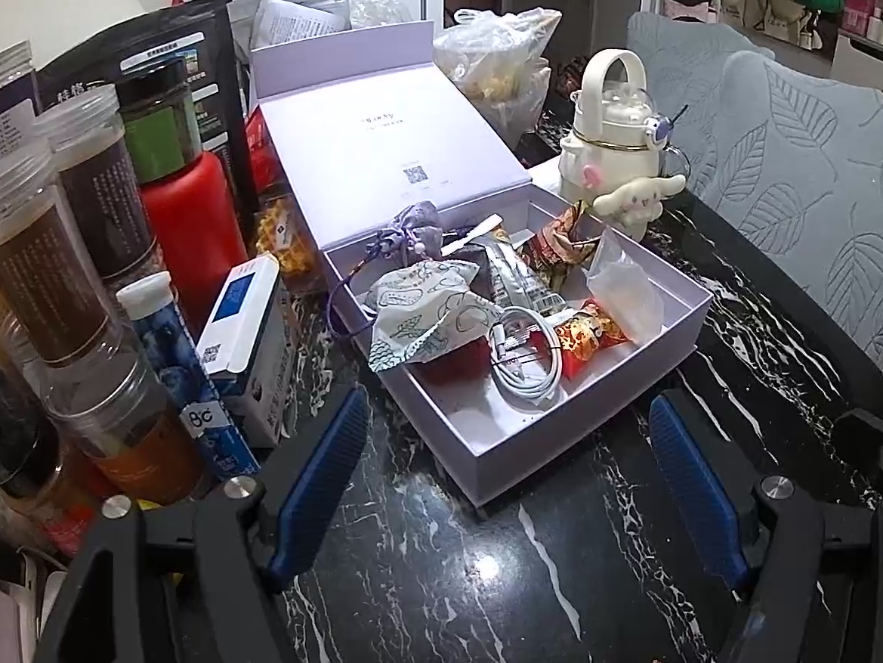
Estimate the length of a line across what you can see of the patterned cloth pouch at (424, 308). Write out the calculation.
True span ~ 6.0 cm
Edge pixels: (410, 266), (441, 354)
Span in pixels = sqrt((441 - 410)**2 + (354 - 266)**2) = 93 px
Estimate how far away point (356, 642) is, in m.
0.177
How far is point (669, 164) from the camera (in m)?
0.492
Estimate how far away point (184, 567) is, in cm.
5.8
